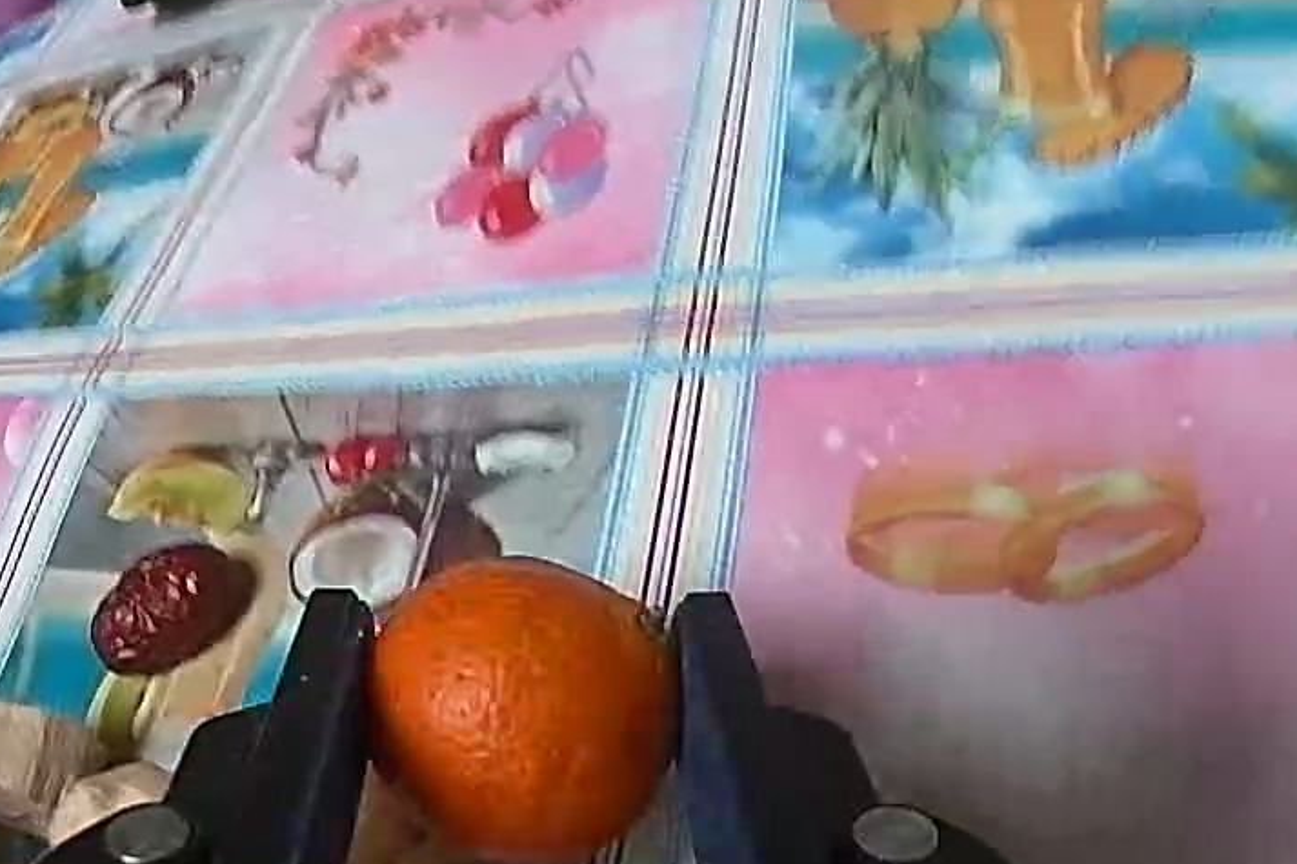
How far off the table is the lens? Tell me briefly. The camera is 15.0 cm above the table.
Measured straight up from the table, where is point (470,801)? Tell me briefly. Relative to the table, the height of point (470,801) is 5.0 cm.
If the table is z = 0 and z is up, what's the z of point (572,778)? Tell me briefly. Point (572,778) is 4.9 cm above the table.
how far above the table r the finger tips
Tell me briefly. The tool tip's height over the table is 3.7 cm.
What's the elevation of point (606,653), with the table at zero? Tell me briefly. Measured up from the table, point (606,653) is at 5.1 cm.
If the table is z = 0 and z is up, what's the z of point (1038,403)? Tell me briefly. Measured up from the table, point (1038,403) is at 0.0 cm.
